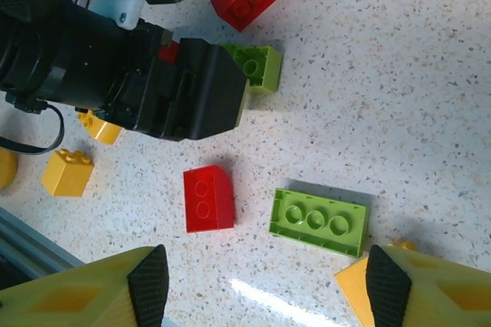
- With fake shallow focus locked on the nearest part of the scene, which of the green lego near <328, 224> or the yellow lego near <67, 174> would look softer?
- the yellow lego
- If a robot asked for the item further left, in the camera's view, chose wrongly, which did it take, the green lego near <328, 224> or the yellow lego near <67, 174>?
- the green lego
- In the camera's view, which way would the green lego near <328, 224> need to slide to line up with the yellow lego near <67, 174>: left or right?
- left
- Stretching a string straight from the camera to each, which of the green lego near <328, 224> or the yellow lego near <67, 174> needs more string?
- the yellow lego
